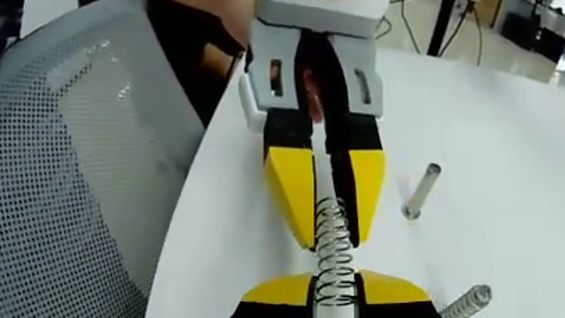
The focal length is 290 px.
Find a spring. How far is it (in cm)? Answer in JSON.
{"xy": [336, 289], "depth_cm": 11.9}
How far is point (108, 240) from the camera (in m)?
0.171
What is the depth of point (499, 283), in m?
0.199
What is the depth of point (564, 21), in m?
3.219
